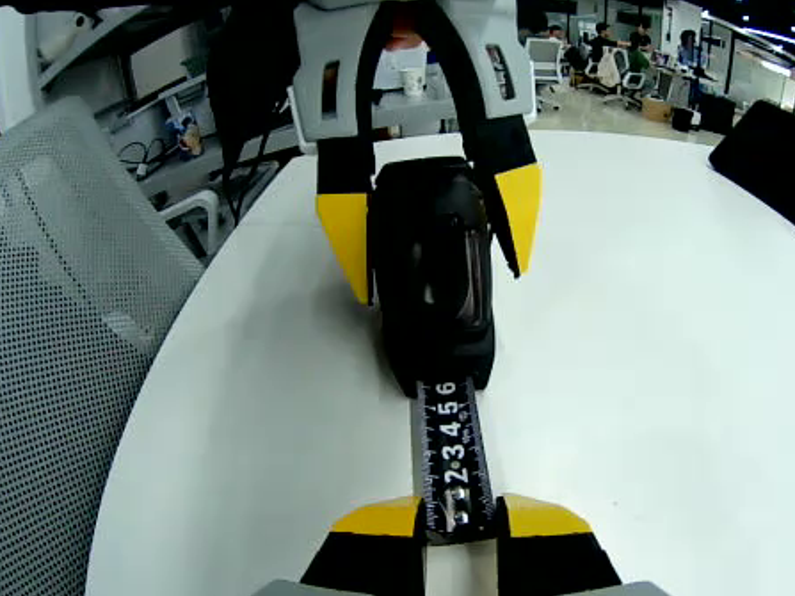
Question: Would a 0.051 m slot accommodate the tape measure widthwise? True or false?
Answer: true

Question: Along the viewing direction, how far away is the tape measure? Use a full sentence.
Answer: The tape measure has a depth from the camera of 0.130 m.

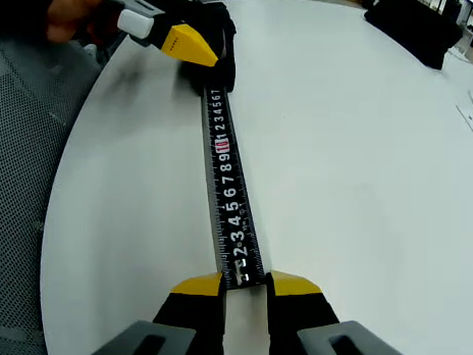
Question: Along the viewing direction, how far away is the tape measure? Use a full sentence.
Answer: The tape measure has a depth from the camera of 0.128 m.

